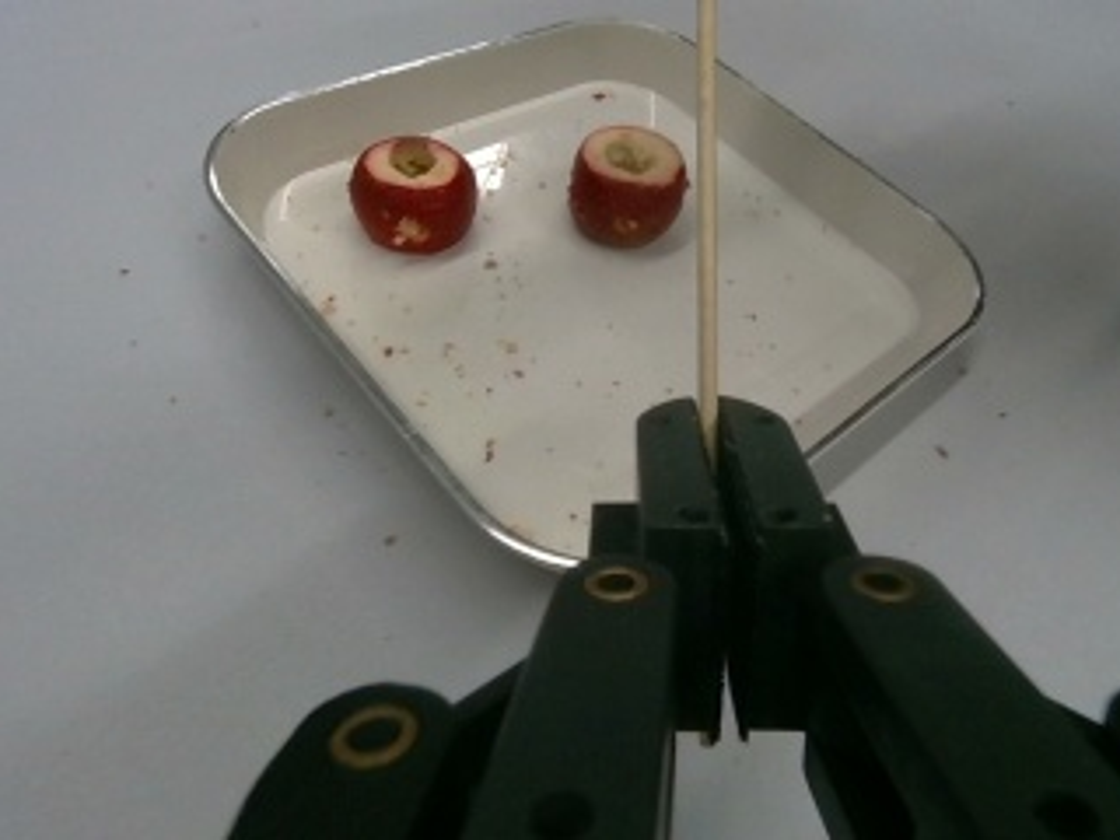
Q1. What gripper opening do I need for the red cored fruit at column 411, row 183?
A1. 28 millimetres.

